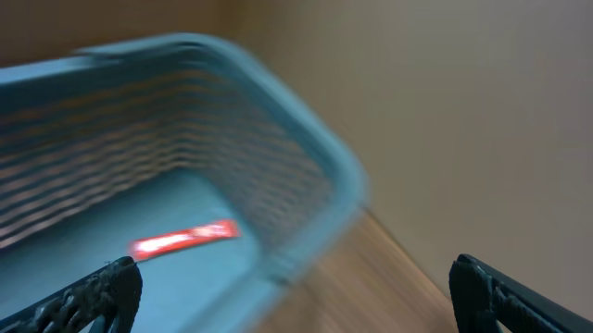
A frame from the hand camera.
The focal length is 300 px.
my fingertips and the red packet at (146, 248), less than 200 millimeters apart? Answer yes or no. no
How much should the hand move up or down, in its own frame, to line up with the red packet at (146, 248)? 232 millimeters down
